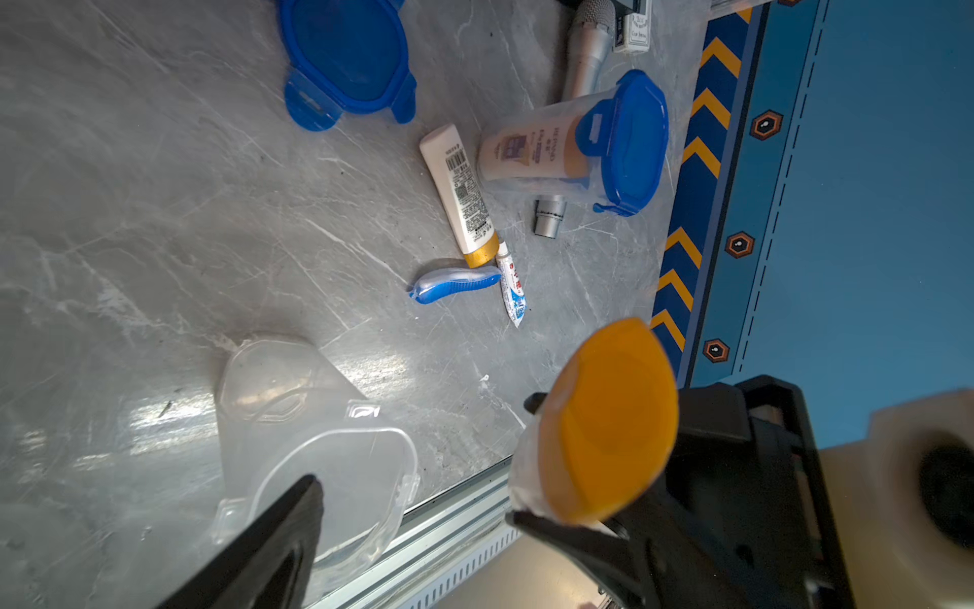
[INFO] the white bottle near 441,146 est. width: 35 millimetres
[INFO] the white bottle near 441,146 max extent: 119 millimetres
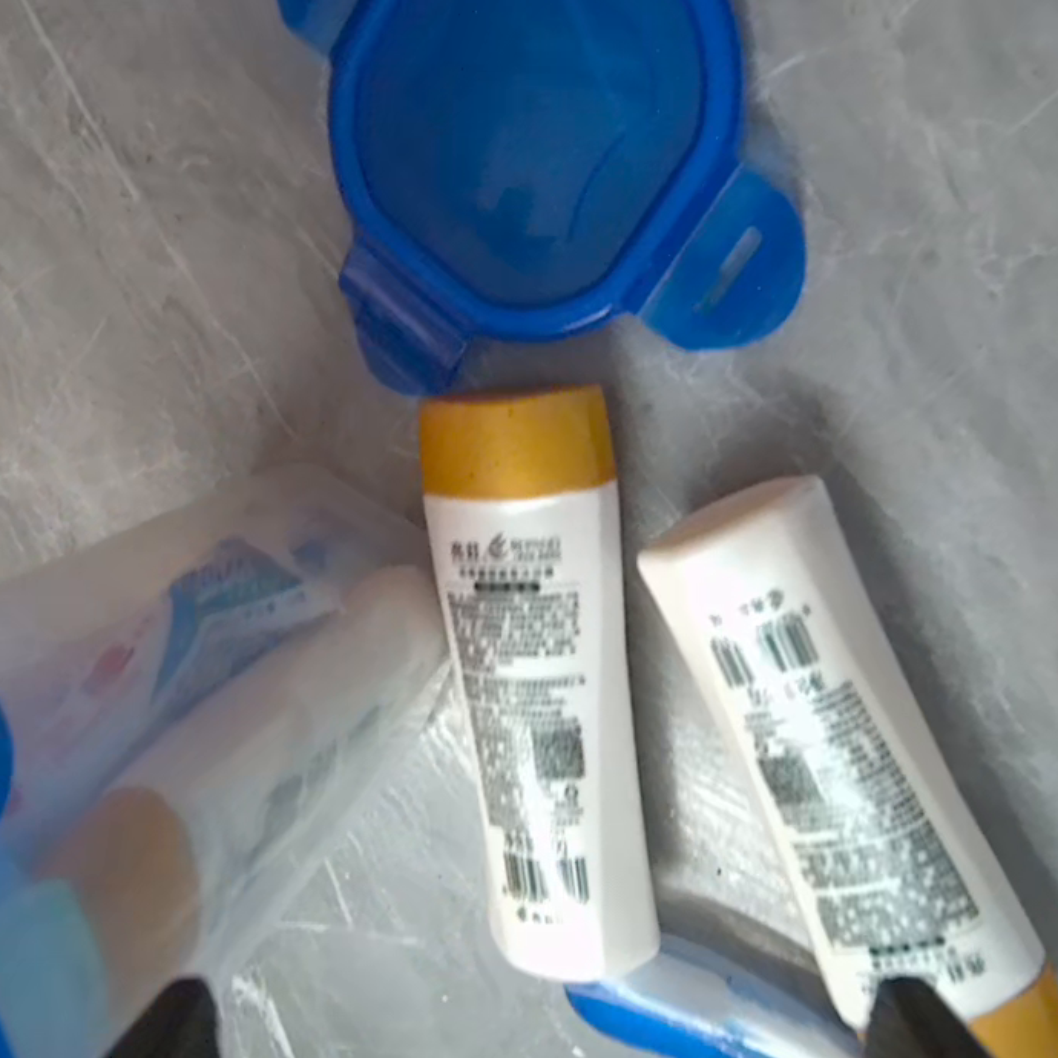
[INFO] the bottle near 519,453 est. width: 35 millimetres
[INFO] the bottle near 519,453 max extent: 118 millimetres
